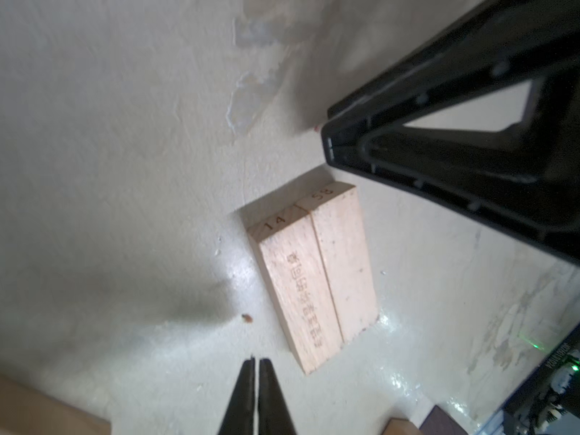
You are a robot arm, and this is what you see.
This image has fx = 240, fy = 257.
Which one is more distant from the lens: the point at (480, 313) or the point at (388, 338)?
Answer: point at (480, 313)
What distance separates the point at (380, 232) from the camera in meters?
Answer: 0.146
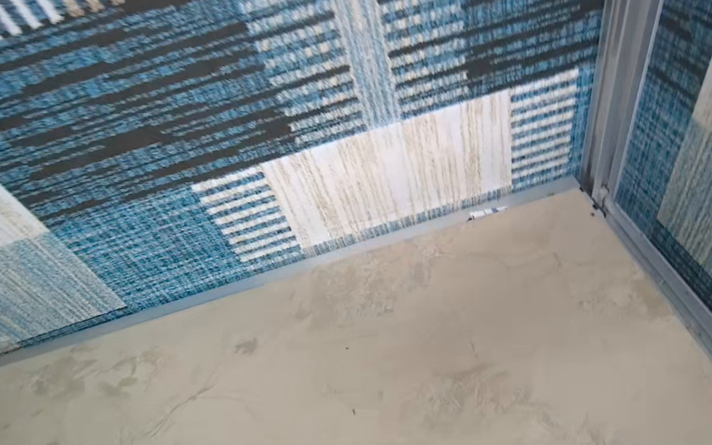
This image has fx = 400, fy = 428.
Which one is more distant from the lens: the point at (685, 408) or the point at (531, 168)?
Answer: point at (531, 168)
What distance separates the point at (344, 151) from the camera in meters?
Answer: 0.414
